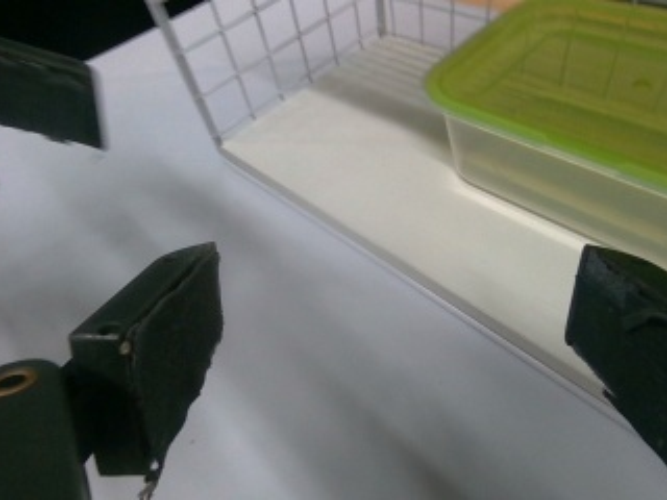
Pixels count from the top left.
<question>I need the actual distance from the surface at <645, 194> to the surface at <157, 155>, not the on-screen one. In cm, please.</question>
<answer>Somewhere around 27.5 centimeters.</answer>
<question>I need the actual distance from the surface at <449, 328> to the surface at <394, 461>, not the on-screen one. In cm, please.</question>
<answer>Somewhere around 5.8 centimeters.</answer>
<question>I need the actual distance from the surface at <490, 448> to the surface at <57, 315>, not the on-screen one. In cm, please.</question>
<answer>Somewhere around 20.9 centimeters.</answer>
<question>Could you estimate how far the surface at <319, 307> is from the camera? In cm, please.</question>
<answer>Somewhere near 20.7 centimeters.</answer>
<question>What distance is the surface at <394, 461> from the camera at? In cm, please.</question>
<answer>16.0 centimeters or so.</answer>
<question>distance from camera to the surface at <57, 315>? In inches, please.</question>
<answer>I'd say 9.0 inches.</answer>
